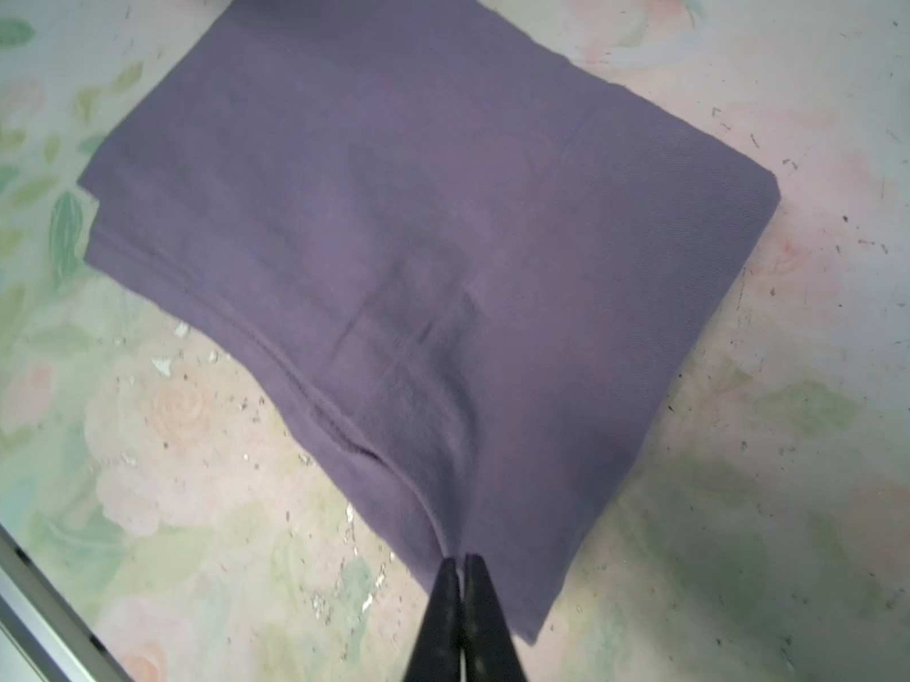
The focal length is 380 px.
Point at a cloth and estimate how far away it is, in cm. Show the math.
Location: (446, 233)
Edges: (131, 113), (654, 411)
Size in pixels = √((654 - 131)² + (411 - 113)²) = 602 px
True size ≈ 38.9 cm
Depth = focal length × true size / size in pixels = 380 × 38.9 / 602 = 24.6 cm
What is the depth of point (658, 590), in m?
0.200
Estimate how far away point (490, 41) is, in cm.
26.1
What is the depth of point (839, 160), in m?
0.241
